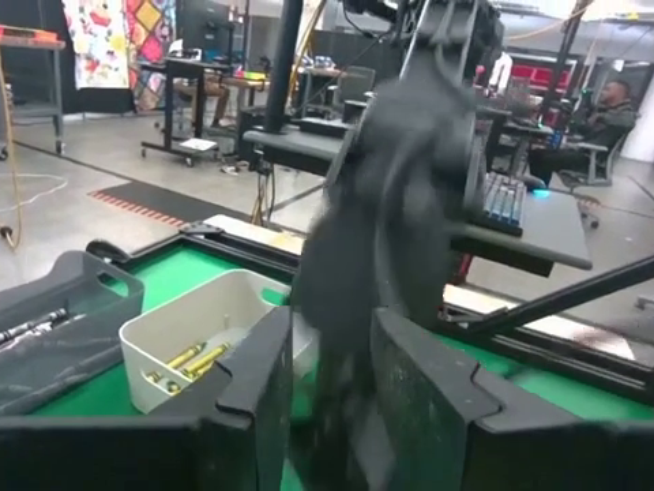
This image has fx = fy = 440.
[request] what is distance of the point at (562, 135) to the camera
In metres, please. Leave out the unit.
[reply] 3.780
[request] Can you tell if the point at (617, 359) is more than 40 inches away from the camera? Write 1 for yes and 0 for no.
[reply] 0
